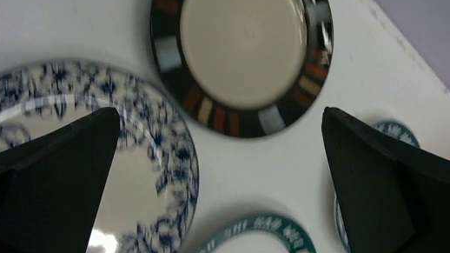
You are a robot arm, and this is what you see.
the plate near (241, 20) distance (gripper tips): 9.2 inches.
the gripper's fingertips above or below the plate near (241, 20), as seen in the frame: Below.
